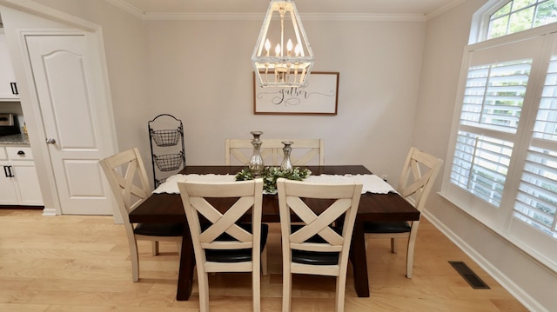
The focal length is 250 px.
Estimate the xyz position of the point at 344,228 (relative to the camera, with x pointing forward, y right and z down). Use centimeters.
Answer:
(146, 38, 42)

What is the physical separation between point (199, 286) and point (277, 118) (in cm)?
222

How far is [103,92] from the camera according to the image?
2516mm

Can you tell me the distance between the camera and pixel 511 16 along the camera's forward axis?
2.04 m

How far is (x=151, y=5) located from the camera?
276 cm

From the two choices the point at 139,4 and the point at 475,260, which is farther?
the point at 139,4

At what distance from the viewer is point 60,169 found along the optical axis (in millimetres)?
2910

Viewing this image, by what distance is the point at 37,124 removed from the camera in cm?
277

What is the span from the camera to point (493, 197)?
207cm

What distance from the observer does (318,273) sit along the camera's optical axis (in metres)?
1.57

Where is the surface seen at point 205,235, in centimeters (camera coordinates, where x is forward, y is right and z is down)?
(149, -43, 47)

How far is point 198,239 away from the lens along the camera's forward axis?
1507 mm

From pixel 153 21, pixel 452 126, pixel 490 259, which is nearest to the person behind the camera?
pixel 490 259

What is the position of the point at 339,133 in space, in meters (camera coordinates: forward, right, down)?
(3.36, 0.82, -0.30)

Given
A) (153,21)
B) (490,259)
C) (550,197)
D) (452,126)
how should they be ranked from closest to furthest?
(550,197), (490,259), (452,126), (153,21)

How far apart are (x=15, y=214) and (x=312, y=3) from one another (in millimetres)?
4313

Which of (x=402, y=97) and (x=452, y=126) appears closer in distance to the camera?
(x=452, y=126)

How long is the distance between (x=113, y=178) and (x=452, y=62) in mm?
3227

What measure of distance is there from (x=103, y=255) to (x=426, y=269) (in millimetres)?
2876

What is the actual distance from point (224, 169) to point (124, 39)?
6.04 ft

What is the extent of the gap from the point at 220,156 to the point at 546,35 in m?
3.23

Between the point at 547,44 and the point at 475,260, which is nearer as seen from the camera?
the point at 547,44

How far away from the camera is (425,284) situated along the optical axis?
1.96m
